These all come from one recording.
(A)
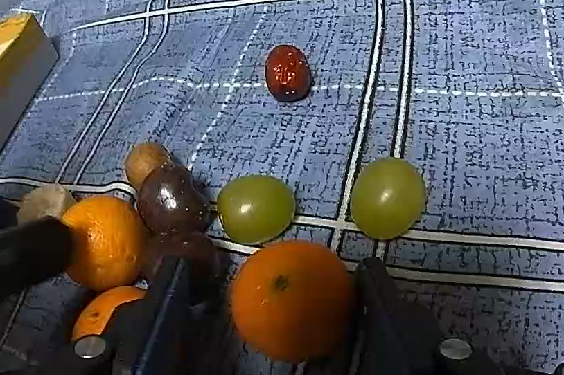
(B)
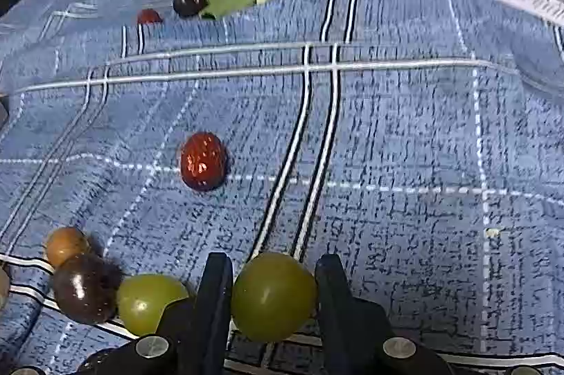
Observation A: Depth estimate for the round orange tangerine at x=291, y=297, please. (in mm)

105 mm

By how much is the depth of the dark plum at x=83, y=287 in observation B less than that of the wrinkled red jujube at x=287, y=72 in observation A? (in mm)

40 mm

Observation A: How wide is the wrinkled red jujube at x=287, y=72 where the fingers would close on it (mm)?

20 mm

